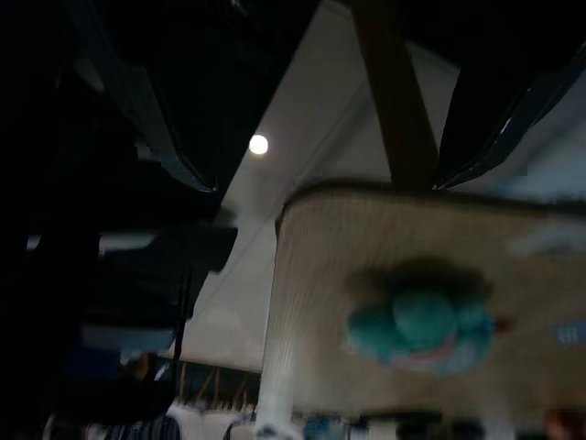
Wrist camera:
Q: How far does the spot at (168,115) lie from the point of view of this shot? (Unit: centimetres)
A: 7.4
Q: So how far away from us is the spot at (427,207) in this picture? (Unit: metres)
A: 0.167
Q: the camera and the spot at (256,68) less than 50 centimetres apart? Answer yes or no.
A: no
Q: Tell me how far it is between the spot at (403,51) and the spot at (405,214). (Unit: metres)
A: 0.288
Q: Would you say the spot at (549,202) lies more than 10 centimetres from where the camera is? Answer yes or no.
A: yes
